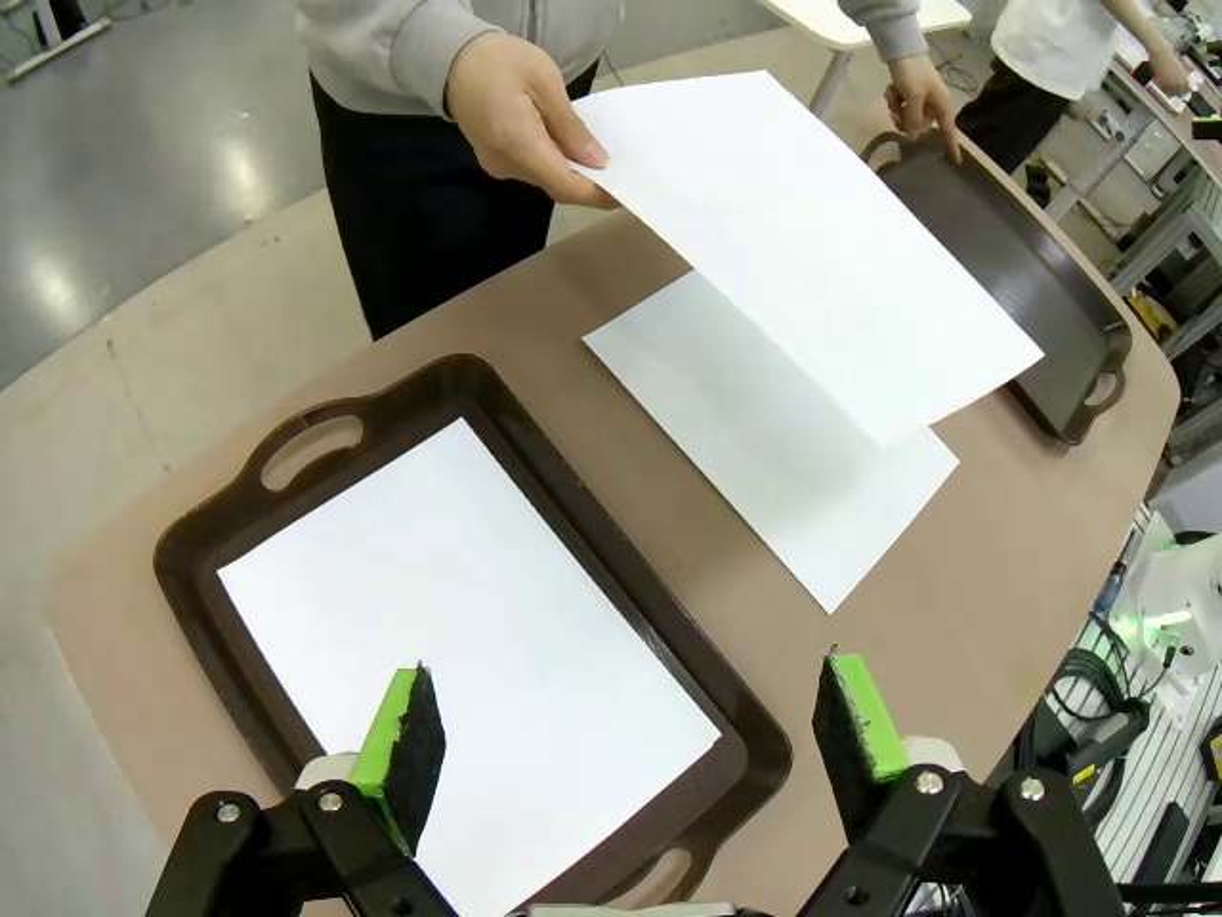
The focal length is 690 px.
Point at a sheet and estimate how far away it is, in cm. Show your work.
Position in the image: (829, 497)
Edges: (668, 286), (894, 538)
Size in pixels = sqrt((894 - 668)**2 + (538 - 286)**2) = 338 px
Real size ~ 29.2 cm
Depth = focal length * real size / size in pixels = 690 * 29.2 / 338 = 59.6 cm
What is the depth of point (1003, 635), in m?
0.529
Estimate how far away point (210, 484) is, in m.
0.449
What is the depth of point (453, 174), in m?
0.678
